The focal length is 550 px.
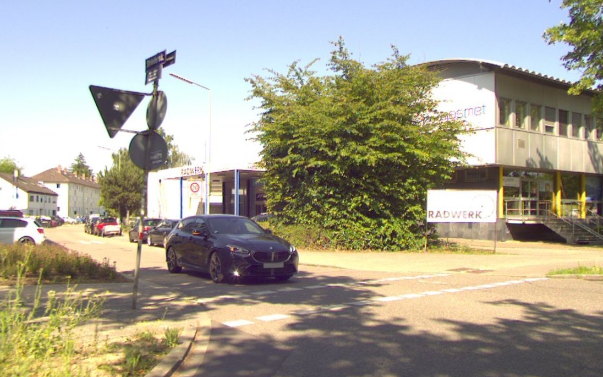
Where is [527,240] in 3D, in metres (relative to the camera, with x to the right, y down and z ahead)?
(12.08, 2.71, 31.38)

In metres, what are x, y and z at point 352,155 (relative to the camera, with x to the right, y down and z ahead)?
(1.85, -1.19, 21.03)

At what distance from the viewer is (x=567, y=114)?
3465 cm

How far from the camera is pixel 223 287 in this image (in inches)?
401

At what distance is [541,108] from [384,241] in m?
15.7

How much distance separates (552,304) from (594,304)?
2.11ft

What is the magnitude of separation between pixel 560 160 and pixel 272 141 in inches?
769

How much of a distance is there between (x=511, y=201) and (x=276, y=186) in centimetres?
1396

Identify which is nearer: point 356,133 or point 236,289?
point 236,289

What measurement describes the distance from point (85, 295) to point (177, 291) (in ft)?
5.36

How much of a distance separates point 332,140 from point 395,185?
310 centimetres

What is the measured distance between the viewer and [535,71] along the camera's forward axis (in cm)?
3014

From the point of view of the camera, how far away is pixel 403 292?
402 inches

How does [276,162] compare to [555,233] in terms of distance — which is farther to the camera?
[555,233]

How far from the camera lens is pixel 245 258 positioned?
10892 mm

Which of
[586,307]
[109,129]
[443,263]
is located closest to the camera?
[109,129]

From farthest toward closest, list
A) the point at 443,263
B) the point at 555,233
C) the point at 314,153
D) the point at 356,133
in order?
the point at 555,233
the point at 356,133
the point at 314,153
the point at 443,263

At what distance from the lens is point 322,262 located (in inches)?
676

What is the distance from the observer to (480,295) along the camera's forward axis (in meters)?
10.1

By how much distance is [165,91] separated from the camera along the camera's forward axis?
8.03 metres

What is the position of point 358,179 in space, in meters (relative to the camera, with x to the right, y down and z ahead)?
(2.16, -0.32, 21.94)

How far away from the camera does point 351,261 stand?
17.5m
